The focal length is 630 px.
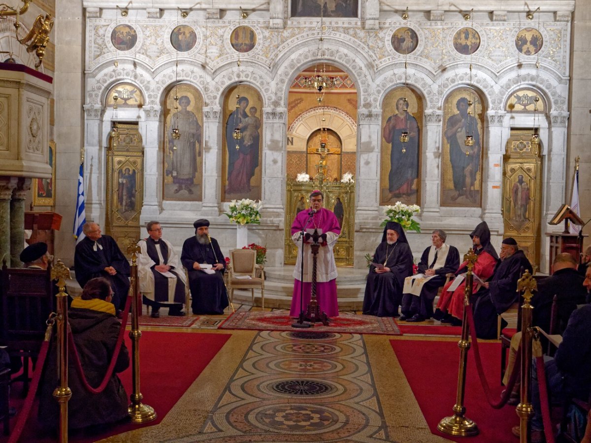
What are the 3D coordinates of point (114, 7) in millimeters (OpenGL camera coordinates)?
(-4107, 4854, -14148)

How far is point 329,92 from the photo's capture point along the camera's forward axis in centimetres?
1947

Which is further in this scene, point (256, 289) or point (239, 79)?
point (239, 79)

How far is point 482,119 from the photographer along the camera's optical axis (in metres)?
14.3

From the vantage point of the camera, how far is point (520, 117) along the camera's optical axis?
557 inches

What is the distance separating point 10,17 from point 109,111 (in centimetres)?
343

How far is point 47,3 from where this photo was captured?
1336cm

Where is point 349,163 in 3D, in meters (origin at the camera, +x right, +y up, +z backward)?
(1.66, 1.78, -19.23)

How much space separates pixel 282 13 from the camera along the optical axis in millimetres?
13992

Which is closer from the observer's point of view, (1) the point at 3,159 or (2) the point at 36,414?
(2) the point at 36,414

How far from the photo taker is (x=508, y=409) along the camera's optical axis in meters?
5.72

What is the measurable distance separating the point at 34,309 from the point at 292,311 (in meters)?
5.08

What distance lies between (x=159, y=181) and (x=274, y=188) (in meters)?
2.67

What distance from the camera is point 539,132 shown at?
559 inches

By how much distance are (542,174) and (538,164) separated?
0.86 feet

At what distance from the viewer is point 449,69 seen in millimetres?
14055

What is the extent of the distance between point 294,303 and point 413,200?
554cm

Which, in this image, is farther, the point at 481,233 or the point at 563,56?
the point at 563,56

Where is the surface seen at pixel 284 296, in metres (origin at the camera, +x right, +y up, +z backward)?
(-0.21, -1.42, -11.86)

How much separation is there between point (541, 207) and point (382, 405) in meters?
10.0

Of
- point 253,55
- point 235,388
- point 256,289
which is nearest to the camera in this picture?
point 235,388

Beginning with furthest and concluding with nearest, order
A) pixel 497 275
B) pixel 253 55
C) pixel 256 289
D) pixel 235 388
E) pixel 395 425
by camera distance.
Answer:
pixel 253 55 > pixel 256 289 > pixel 497 275 > pixel 235 388 > pixel 395 425

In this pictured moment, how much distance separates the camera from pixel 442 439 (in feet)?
16.3
